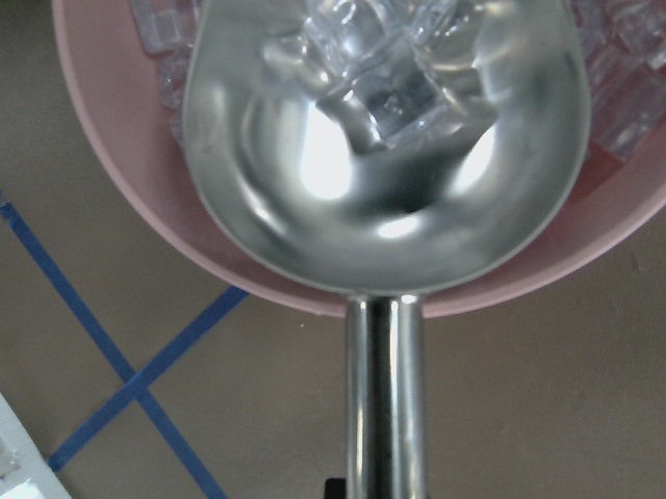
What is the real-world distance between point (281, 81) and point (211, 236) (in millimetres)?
63

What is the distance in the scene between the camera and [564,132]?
106mm

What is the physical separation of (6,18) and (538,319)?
13.08 inches

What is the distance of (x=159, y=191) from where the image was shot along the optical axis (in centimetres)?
16.6

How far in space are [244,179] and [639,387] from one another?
19.2cm

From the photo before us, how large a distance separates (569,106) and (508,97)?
1.4 centimetres

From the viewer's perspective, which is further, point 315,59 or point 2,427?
point 2,427

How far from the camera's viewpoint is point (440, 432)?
22.6cm

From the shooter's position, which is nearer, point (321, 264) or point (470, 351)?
point (321, 264)

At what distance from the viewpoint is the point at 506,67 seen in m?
0.111

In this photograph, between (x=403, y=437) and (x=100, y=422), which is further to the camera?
(x=100, y=422)

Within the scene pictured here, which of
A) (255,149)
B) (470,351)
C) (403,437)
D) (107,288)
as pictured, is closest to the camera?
(403,437)

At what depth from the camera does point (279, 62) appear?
116 millimetres

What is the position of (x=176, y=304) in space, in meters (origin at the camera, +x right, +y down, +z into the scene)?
(-0.084, 0.030, 0.258)

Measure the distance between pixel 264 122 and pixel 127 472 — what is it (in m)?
0.242

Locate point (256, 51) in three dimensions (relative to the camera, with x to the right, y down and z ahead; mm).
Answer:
(-19, -47, 115)

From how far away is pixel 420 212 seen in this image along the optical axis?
105 millimetres

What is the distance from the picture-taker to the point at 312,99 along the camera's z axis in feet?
0.380

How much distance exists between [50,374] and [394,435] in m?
0.263

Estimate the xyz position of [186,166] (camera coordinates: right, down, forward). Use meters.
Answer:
(-0.055, -0.030, 0.180)

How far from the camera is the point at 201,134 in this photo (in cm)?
11.1

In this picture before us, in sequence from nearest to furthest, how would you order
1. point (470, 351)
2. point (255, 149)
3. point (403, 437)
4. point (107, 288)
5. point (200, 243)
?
1. point (403, 437)
2. point (255, 149)
3. point (200, 243)
4. point (470, 351)
5. point (107, 288)

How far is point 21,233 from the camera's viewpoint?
0.925 feet
